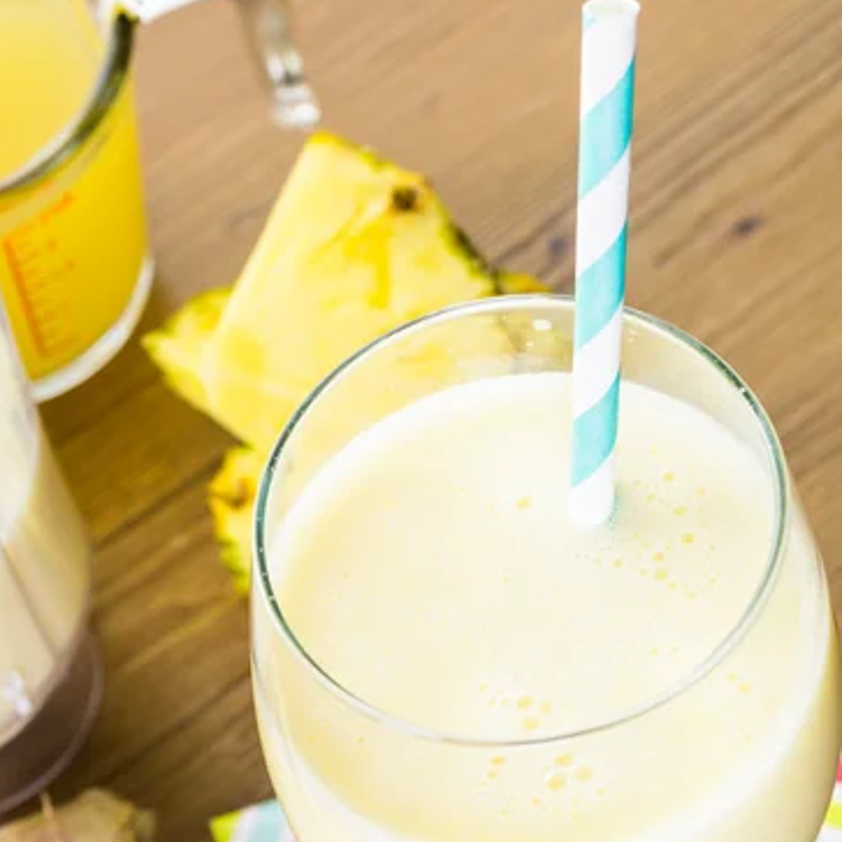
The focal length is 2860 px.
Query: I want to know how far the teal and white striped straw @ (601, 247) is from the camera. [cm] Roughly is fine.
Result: Around 38 cm.
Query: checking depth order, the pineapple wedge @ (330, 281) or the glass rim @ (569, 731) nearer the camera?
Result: Pretty sure it's the glass rim.
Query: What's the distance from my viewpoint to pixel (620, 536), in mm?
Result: The camera is 403 mm from pixel (620, 536).
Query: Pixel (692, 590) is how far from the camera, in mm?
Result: Somewhere near 396 mm.
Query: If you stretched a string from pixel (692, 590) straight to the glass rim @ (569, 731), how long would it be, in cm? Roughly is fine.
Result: 3 cm
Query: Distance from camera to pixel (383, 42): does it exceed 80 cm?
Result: No.
